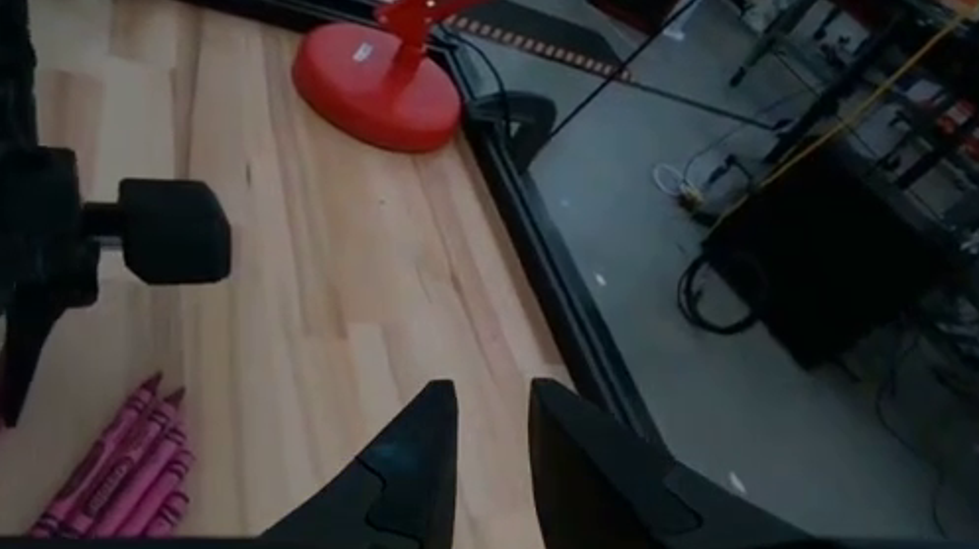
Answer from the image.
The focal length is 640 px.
distance from fingertips to the magenta crayon at (142, 394): 23.5 cm
the purple crayon at (174, 514) distance from fingertips: 20.9 cm
